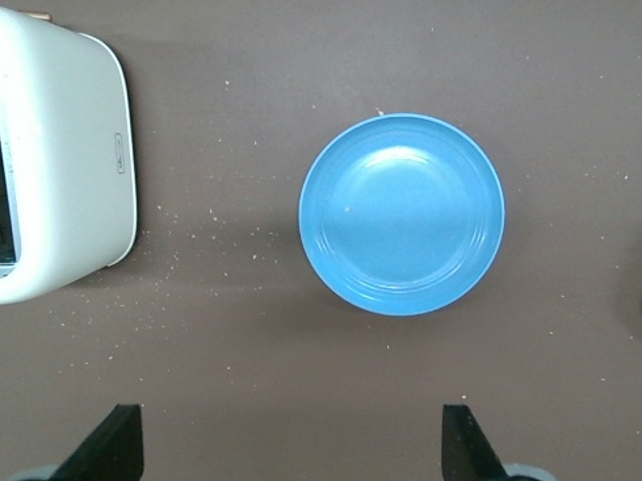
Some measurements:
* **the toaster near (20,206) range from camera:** 14.3 inches
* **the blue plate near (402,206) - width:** 7.8 inches
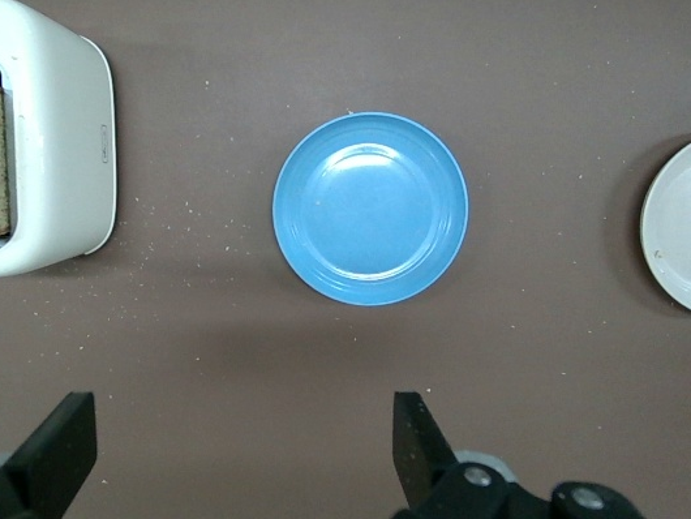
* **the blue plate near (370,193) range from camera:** 20.9 inches
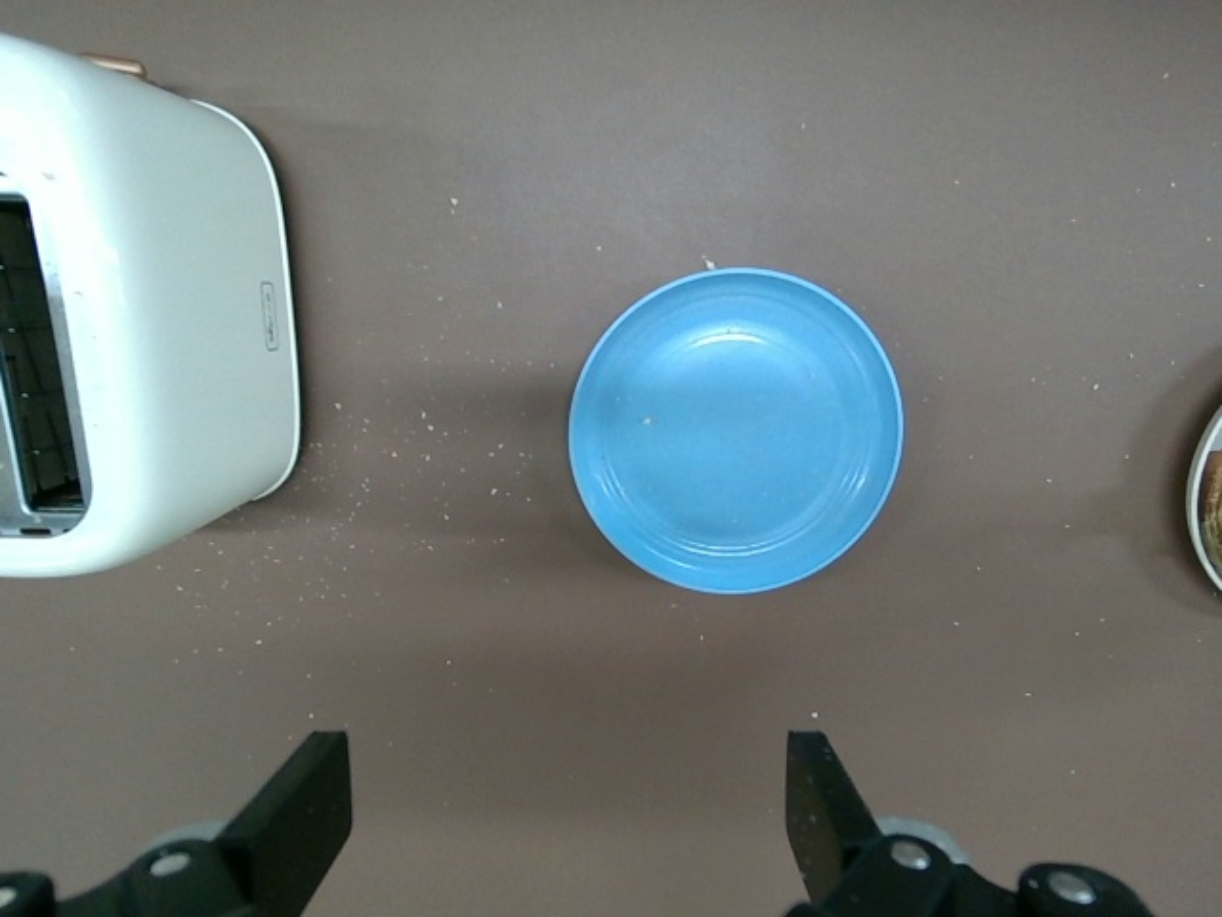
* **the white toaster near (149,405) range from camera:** 12.2 inches
